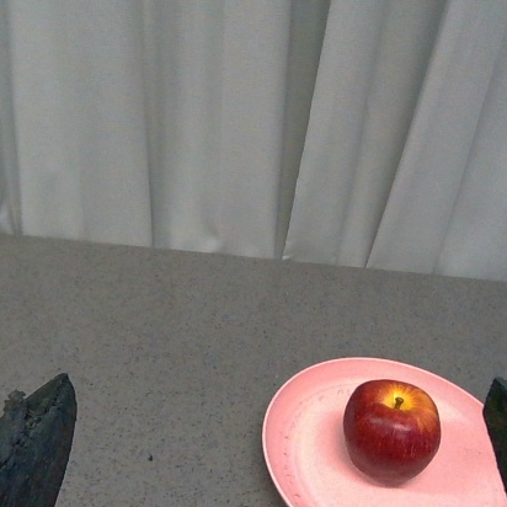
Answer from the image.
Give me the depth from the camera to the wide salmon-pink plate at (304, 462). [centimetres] I'd say 42.5 cm.
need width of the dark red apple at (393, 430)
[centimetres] Looks like 7.4 cm.
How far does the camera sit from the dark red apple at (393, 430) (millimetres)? The depth is 378 mm.
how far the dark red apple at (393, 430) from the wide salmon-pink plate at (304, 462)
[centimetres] Somewhere around 8.7 cm.
